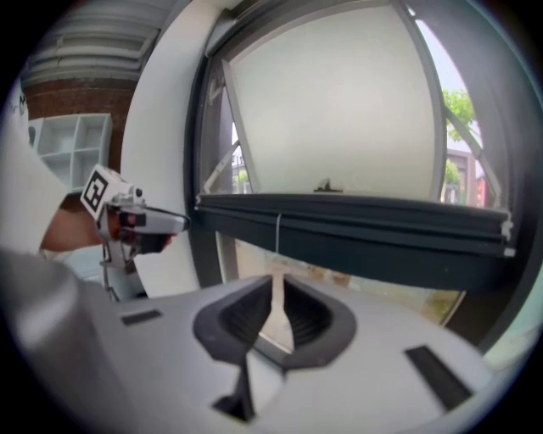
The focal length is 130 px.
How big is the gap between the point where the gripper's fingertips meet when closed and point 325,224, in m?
0.122

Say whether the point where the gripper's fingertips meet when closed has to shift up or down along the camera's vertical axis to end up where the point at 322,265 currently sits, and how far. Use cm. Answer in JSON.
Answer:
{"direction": "down", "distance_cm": 3.9}

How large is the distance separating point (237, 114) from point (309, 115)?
36.5cm

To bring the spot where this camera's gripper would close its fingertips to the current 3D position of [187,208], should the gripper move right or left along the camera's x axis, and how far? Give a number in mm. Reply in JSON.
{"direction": "left", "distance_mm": 350}

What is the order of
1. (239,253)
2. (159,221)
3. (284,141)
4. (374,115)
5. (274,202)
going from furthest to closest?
(239,253), (284,141), (374,115), (274,202), (159,221)

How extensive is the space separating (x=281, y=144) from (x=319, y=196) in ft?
1.391

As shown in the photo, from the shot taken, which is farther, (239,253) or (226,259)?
(239,253)

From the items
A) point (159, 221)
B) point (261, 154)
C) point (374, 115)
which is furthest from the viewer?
point (261, 154)

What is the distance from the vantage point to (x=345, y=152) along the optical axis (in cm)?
38.6

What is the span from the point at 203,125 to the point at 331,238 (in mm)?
593

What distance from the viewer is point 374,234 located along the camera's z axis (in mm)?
146

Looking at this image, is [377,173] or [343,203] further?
[377,173]

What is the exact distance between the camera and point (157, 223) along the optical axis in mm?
142

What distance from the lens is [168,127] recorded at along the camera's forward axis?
367mm

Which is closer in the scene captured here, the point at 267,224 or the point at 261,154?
the point at 267,224

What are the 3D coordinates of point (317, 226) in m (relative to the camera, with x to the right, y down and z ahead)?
(0.067, 0.021, 0.194)

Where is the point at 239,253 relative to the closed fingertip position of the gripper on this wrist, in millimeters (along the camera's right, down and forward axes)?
(-211, 196, 646)

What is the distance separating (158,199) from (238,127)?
0.489 meters

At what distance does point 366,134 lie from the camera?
12.60 inches

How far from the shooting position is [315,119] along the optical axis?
393 millimetres

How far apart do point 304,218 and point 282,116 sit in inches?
18.61

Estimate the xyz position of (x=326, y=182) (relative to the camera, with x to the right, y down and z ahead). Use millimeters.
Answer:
(198, -120, 466)

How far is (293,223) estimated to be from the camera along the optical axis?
21.7cm

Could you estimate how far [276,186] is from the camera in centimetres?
63.4

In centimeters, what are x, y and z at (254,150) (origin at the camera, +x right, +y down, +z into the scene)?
(-10.7, -32.5, 61.1)

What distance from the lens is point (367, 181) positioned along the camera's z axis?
1.247 ft

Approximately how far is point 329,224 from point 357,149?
0.350 m
